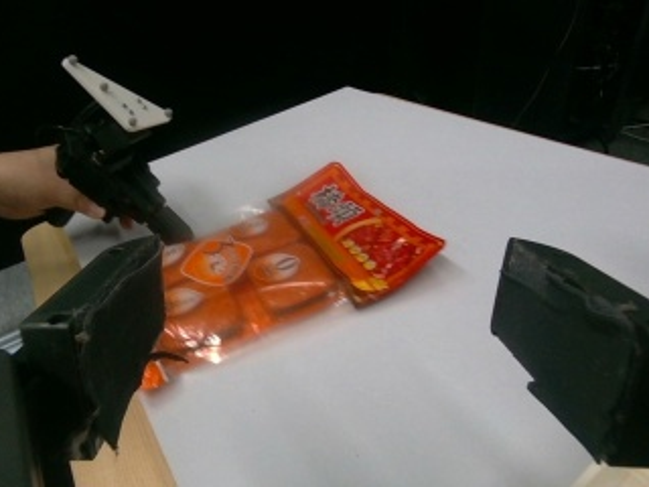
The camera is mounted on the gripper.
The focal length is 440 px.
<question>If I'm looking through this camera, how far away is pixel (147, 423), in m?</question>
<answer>0.277 meters.</answer>
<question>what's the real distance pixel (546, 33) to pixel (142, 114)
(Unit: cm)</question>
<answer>144.3 centimeters.</answer>
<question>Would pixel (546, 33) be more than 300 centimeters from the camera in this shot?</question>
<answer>No.</answer>
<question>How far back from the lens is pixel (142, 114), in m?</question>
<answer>0.354 meters.</answer>
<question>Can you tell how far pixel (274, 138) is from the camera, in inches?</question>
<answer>24.3 inches.</answer>
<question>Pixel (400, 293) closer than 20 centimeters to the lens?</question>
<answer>No.</answer>
